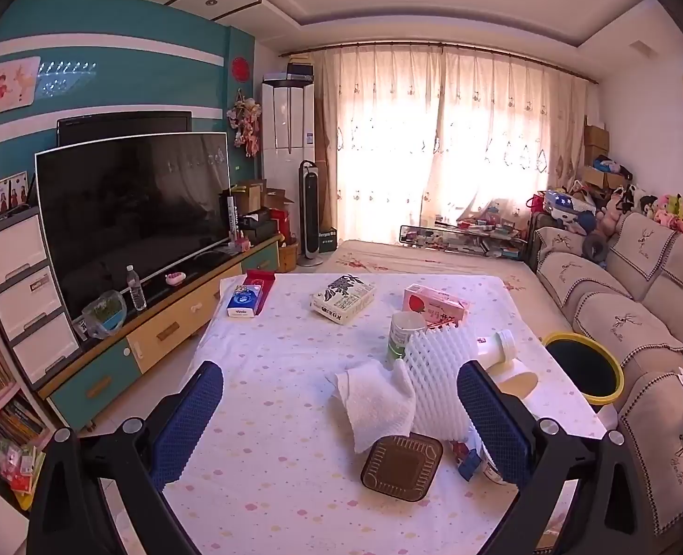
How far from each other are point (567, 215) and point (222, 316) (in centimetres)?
267.9

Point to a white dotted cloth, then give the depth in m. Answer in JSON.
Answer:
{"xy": [269, 493], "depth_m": 0.225}

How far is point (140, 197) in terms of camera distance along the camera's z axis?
4.426ft

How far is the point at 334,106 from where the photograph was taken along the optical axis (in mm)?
2744

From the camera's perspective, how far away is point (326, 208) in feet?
9.984

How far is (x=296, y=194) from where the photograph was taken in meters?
2.663

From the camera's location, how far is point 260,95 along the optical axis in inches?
93.28

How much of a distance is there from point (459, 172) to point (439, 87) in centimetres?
94.8

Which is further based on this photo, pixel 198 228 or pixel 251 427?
pixel 198 228

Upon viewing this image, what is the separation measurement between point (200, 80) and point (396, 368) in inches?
100.55

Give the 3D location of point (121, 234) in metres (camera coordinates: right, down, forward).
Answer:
(-1.241, -0.258, 1.266)

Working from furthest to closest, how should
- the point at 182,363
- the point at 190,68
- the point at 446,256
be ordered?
1. the point at 446,256
2. the point at 190,68
3. the point at 182,363

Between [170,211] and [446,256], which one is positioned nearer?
[170,211]

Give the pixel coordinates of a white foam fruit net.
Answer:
[437,376]

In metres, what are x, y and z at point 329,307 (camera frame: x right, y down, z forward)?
(-0.022, 0.054, 0.518)

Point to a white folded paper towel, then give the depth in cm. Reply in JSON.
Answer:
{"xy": [376, 409], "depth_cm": 28.4}

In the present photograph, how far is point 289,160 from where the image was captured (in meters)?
2.621

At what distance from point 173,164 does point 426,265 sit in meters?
2.029

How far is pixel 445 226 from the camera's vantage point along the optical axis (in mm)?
2832

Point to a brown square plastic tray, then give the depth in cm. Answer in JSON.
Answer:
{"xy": [402, 467], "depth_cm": 22.0}

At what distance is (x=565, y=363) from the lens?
21.14 inches
